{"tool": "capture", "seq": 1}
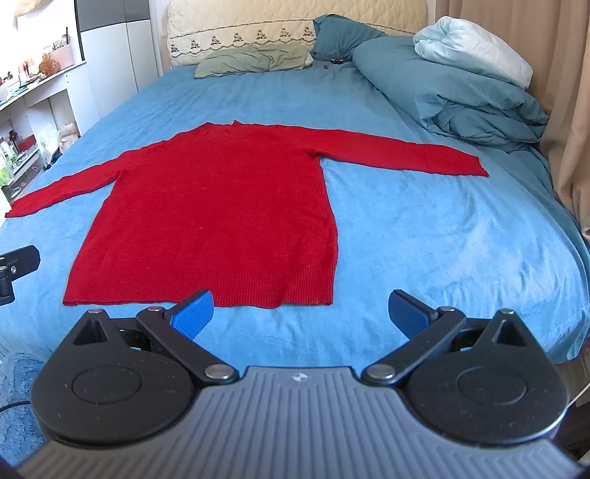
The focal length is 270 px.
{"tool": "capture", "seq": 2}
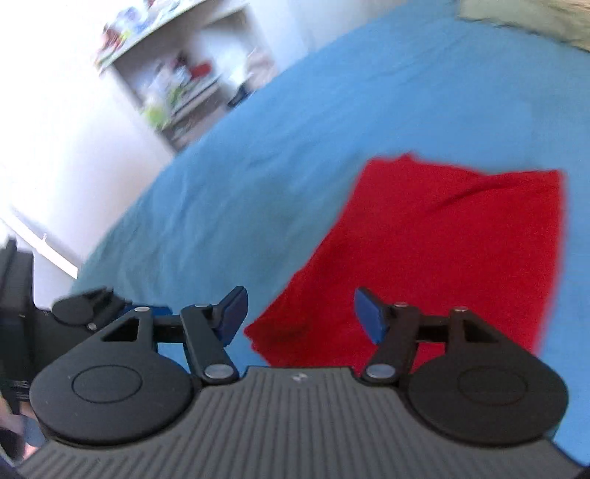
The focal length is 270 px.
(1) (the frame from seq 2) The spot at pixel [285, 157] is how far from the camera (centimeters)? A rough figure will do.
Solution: 39 cm
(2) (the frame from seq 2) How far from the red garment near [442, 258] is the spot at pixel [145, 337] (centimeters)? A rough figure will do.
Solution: 23 cm
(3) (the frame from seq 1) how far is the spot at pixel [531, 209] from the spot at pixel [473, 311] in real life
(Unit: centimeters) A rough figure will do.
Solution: 35 cm
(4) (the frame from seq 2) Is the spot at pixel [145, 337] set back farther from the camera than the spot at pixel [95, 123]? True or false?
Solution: False
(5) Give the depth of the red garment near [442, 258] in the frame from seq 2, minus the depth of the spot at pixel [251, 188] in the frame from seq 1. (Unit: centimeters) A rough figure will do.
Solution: -25 cm
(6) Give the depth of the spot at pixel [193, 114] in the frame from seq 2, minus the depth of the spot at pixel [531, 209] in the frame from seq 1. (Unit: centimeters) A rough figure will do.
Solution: 50 cm
